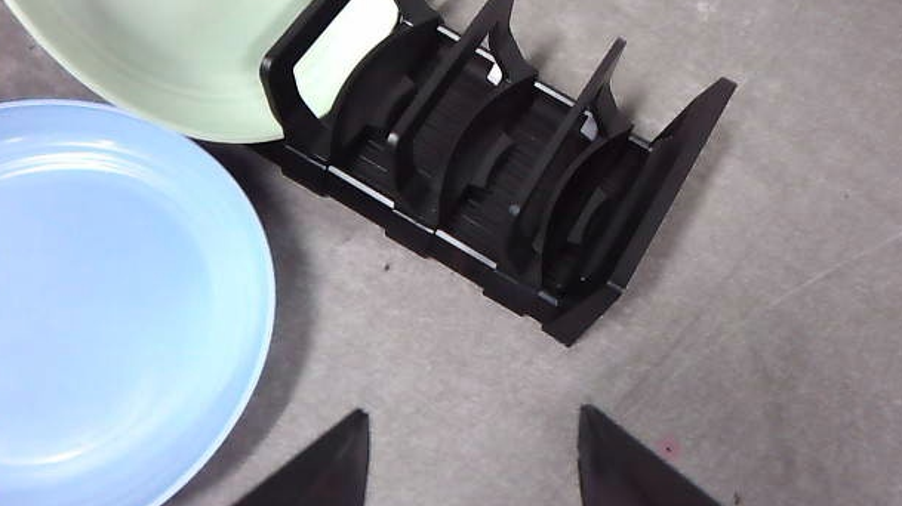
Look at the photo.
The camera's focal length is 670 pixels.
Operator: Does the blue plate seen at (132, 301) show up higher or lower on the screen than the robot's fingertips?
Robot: higher
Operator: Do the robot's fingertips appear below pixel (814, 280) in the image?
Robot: yes
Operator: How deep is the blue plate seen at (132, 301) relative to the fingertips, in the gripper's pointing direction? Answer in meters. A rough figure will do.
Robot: 0.17
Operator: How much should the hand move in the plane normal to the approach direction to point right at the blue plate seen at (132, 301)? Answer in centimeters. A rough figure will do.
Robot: left by 15, down by 5
